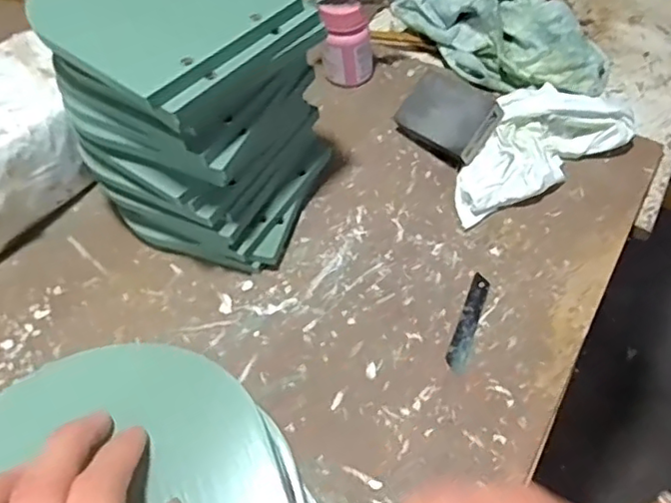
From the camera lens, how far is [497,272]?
57.1 cm

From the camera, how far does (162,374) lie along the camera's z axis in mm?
317

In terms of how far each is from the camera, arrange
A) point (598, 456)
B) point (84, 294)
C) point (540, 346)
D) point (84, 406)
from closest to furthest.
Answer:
1. point (84, 406)
2. point (540, 346)
3. point (84, 294)
4. point (598, 456)

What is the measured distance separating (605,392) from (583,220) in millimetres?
939

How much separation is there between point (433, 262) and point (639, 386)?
103.4cm

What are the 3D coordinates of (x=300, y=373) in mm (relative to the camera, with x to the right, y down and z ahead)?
(-27, 104, 536)

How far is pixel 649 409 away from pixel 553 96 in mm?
997

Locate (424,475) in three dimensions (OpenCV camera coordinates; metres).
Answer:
(0.070, 0.174, 0.471)

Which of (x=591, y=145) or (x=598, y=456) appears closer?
(x=591, y=145)

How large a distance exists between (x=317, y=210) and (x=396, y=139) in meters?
0.129

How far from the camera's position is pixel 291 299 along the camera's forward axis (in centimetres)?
58.2

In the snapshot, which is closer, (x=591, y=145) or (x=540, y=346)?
(x=540, y=346)

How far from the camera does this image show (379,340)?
542mm

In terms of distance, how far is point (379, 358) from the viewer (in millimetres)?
534

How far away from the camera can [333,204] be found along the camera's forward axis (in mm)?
642

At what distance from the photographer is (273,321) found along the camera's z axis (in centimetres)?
57.0

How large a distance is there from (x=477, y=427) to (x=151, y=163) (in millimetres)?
336

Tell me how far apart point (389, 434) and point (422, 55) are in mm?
512

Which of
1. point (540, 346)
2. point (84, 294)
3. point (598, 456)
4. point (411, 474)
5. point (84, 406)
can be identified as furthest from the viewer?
point (598, 456)

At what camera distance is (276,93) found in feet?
1.762

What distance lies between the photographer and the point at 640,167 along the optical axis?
2.059 feet

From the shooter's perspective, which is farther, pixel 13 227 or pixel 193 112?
pixel 13 227

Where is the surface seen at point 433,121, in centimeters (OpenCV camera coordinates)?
(10.6, -13.9, 64.7)
